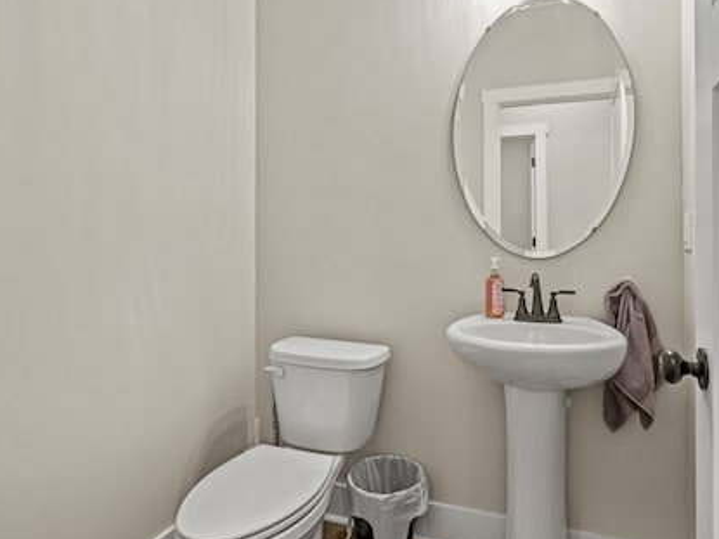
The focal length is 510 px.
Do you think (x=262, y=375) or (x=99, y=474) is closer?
(x=99, y=474)

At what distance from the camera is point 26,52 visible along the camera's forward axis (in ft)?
4.58

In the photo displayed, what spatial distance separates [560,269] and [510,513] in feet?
2.57

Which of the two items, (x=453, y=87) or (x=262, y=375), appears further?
(x=262, y=375)

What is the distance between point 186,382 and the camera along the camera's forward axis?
75.0 inches

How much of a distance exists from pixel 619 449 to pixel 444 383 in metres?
0.62

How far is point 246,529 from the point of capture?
1.30 m

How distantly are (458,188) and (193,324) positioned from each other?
3.52ft

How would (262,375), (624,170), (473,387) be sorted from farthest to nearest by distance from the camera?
(262,375), (473,387), (624,170)

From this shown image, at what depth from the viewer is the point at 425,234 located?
1.87 metres

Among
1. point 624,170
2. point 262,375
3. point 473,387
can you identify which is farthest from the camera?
point 262,375

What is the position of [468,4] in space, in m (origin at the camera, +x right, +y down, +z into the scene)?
(0.39, -0.94, 1.74)

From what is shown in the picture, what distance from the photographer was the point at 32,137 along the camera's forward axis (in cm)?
142

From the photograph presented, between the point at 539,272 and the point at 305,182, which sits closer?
the point at 539,272

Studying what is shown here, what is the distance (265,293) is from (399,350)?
64 cm

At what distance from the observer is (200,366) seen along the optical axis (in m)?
1.96

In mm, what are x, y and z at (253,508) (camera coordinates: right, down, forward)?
(-262, 613, 1381)

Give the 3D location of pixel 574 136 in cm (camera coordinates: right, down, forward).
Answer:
(72, -45, 162)

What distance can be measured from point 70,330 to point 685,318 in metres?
1.79

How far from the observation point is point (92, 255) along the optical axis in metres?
1.58

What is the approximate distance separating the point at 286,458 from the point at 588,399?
3.24ft

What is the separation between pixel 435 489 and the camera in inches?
74.6

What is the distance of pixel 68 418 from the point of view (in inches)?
60.2
